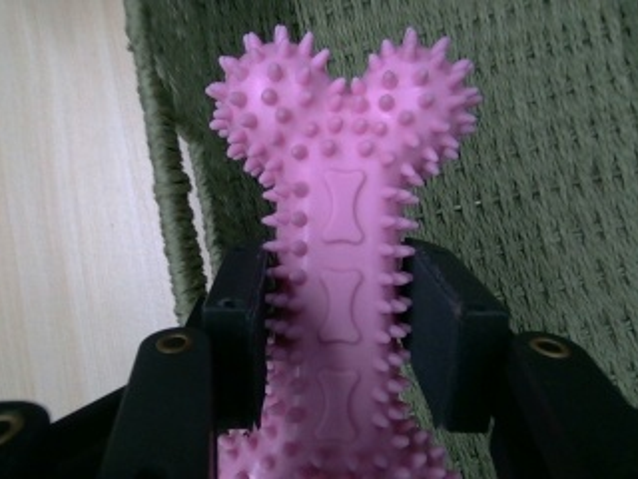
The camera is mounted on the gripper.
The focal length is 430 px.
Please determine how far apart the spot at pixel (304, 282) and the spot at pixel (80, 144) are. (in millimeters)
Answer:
Approximately 240 millimeters
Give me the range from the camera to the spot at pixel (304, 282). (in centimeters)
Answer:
Approximately 7.7 centimeters
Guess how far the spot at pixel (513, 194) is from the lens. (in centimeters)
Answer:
Approximately 23.9 centimeters
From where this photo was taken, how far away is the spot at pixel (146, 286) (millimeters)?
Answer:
Approximately 247 millimeters
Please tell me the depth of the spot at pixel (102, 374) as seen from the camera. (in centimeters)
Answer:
Approximately 24.3 centimeters
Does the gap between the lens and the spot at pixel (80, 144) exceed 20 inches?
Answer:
Nope
